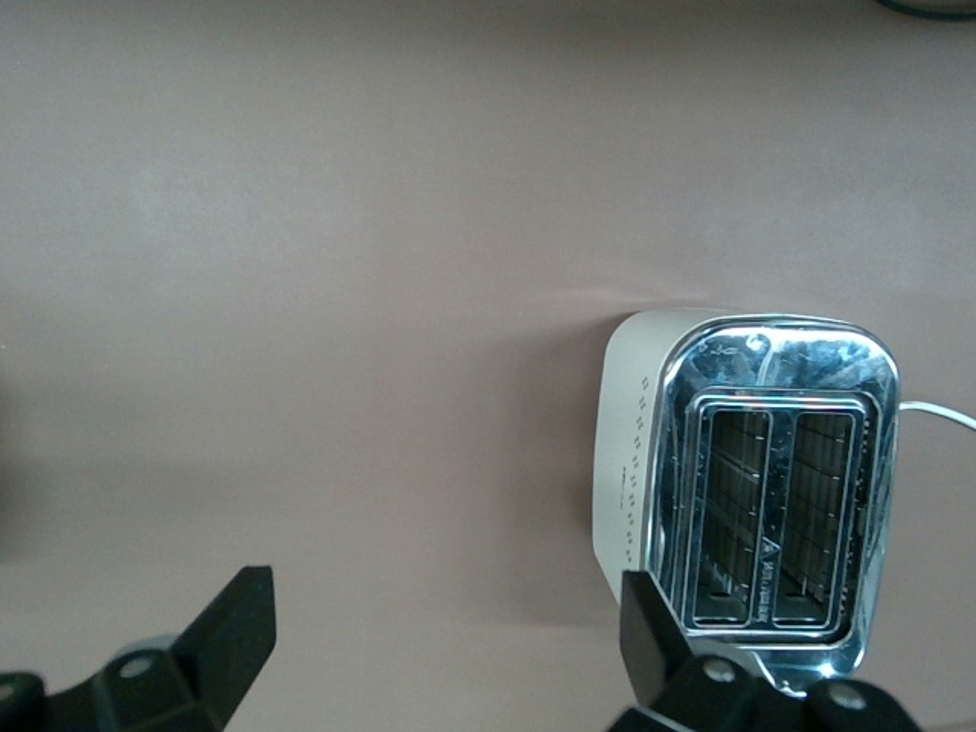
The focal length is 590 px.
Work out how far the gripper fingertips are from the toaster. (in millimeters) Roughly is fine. 277
